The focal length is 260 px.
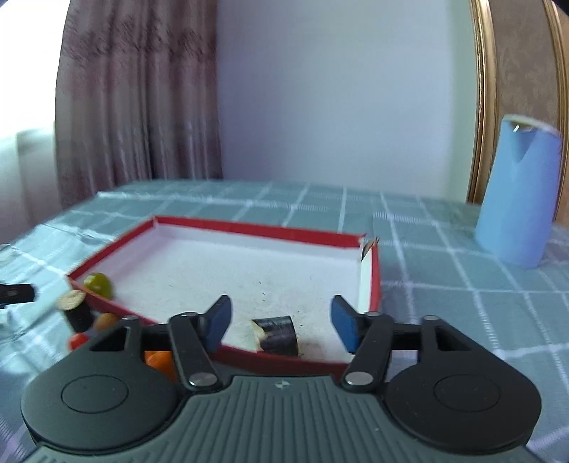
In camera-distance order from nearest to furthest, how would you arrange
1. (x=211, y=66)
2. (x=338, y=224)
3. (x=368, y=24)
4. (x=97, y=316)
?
1. (x=97, y=316)
2. (x=338, y=224)
3. (x=368, y=24)
4. (x=211, y=66)

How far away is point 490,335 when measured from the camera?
0.631 feet

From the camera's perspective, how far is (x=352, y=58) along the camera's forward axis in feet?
2.869

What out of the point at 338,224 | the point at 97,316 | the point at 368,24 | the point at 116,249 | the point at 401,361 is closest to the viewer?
the point at 401,361

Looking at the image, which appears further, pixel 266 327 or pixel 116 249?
pixel 116 249

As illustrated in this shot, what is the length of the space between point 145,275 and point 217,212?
215mm

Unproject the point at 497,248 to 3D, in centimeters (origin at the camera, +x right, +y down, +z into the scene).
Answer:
(34.9, 1.7, 32.8)

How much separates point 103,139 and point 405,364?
1117 mm

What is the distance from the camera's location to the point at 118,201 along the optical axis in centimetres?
58.0

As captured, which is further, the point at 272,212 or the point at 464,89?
the point at 464,89

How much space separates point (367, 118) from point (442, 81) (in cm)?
35.6

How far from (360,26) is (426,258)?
1.010m

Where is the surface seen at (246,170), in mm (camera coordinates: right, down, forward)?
(-185, -348, 1344)

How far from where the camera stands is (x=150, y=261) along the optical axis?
0.324 meters

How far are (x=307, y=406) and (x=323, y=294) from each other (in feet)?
0.741

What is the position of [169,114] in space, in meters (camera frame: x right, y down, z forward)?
(-0.496, -0.544, 1.009)

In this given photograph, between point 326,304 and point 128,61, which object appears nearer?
point 326,304

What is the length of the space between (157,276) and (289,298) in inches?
6.35

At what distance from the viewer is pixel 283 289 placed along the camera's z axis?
0.279 m

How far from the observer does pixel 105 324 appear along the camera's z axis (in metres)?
0.194

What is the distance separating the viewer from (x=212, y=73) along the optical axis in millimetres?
1176

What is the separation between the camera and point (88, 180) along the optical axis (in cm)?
83.4

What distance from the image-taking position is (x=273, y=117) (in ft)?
3.781
